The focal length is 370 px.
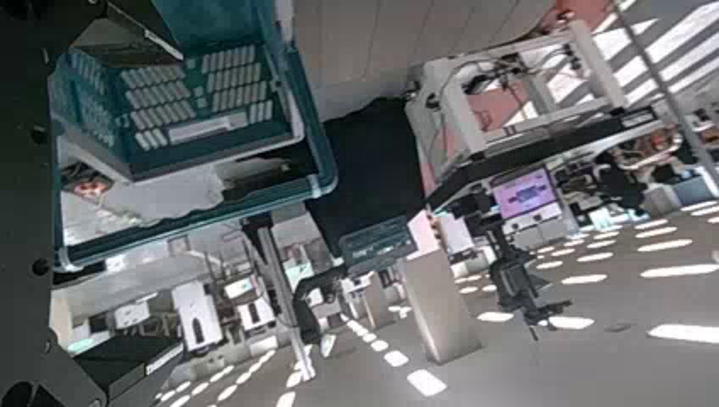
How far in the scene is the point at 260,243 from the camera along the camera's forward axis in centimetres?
274.5

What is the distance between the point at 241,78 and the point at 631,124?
7.183 feet

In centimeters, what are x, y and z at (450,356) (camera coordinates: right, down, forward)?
(117.9, 199.7, 490.1)

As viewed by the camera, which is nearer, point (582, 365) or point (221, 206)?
point (221, 206)

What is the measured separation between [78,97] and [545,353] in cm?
458.5

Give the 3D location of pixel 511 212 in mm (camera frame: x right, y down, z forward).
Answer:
(800, 27, 1970)

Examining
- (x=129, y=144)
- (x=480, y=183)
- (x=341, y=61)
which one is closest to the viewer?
(x=129, y=144)

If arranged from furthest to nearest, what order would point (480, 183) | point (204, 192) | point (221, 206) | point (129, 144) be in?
point (204, 192), point (480, 183), point (129, 144), point (221, 206)

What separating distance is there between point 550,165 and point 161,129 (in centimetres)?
206.3

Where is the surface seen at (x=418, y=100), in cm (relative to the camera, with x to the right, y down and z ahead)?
(34.7, -66.5, 228.0)

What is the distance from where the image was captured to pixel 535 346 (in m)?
4.181

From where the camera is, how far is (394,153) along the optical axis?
2.441 m

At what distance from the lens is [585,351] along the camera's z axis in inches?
144.56

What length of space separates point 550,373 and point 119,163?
414.7 cm

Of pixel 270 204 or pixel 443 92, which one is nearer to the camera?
pixel 270 204

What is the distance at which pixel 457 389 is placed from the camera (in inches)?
156.20

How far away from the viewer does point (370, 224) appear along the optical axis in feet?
7.979

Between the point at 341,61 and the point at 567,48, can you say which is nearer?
the point at 341,61

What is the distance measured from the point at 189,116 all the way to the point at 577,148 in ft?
6.470

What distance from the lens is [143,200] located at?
265.4 cm

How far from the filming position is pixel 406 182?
2.470 metres

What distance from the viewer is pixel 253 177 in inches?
109.05

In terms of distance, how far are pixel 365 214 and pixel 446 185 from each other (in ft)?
2.040
